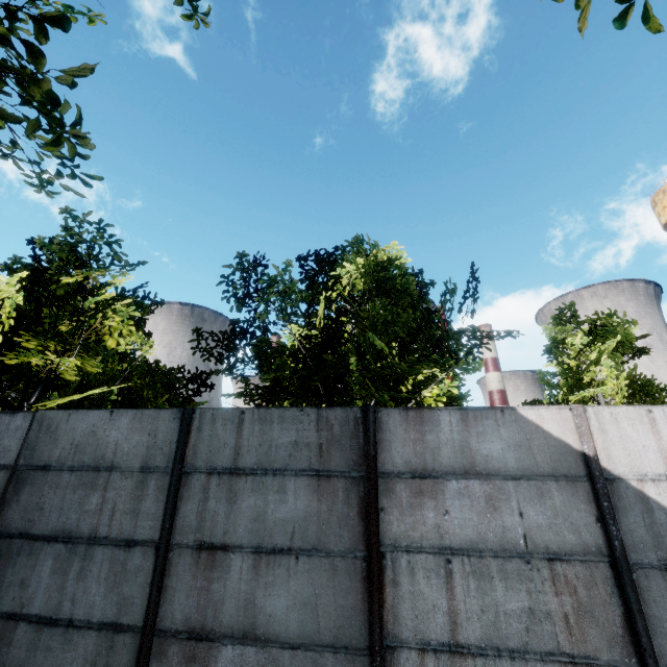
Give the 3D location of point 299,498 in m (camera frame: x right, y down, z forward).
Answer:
(-0.47, 2.30, 4.64)

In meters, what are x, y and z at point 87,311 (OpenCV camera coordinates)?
(-6.41, -0.58, 8.68)

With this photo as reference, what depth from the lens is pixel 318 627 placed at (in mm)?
4066

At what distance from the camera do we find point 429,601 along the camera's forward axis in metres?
4.06

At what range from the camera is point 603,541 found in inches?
160

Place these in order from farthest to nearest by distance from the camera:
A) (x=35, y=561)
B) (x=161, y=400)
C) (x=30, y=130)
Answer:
(x=161, y=400) > (x=35, y=561) > (x=30, y=130)

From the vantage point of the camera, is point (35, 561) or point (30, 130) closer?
point (30, 130)

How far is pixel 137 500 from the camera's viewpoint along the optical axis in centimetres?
493

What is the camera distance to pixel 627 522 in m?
4.12

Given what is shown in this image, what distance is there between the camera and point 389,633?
157 inches

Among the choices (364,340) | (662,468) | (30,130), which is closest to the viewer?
(30,130)

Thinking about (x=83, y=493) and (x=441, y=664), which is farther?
(x=83, y=493)

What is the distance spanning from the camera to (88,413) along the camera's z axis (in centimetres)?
558

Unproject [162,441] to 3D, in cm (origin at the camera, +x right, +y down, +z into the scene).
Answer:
(-268, 169, 522)

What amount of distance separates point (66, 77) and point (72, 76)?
0.04 meters

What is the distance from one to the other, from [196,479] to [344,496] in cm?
220

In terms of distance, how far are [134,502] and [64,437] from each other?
1.78 meters

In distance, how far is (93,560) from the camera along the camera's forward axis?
4703 mm

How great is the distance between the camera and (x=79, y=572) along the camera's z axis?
466 centimetres

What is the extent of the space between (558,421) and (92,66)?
6.23 metres

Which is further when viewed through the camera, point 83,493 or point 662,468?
point 83,493

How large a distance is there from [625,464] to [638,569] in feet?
3.88

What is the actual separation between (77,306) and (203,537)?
8066 mm
